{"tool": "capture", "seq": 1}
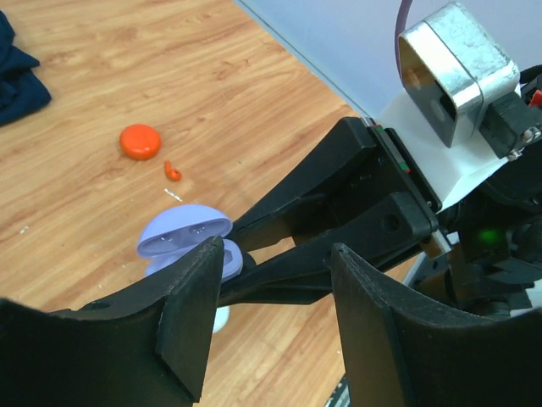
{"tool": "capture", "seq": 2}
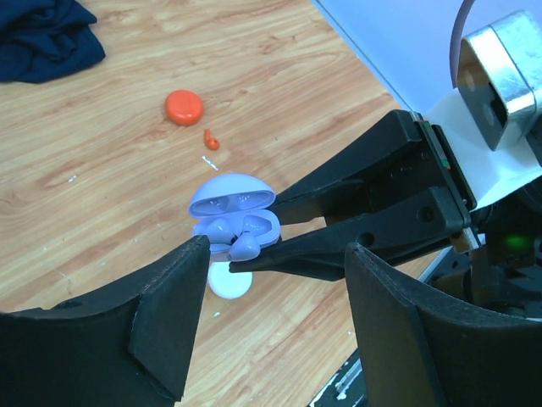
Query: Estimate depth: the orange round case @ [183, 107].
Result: That's 16.7 inches.
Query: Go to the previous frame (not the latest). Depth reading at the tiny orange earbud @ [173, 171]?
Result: Its depth is about 16.4 inches.
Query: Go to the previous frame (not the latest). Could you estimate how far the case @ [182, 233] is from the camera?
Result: It's roughly 6.2 inches from the lens.
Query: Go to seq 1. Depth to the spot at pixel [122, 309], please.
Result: Maybe 2.8 inches.
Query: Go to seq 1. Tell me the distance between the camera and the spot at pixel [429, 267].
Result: Looks like 19.1 inches.
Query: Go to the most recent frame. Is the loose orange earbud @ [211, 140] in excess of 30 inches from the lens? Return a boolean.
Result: False
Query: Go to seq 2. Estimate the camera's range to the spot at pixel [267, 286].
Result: 15.4 inches, roughly.
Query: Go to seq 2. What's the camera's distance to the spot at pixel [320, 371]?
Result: Roughly 14.7 inches from the viewpoint.
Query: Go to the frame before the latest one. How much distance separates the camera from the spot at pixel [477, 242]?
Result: It's about 9.6 inches away.
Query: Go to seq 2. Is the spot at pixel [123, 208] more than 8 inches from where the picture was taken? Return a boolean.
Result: True
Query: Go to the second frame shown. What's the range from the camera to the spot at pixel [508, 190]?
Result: That's 6.1 inches.
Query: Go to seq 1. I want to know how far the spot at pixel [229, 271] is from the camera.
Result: Approximately 6.5 inches.
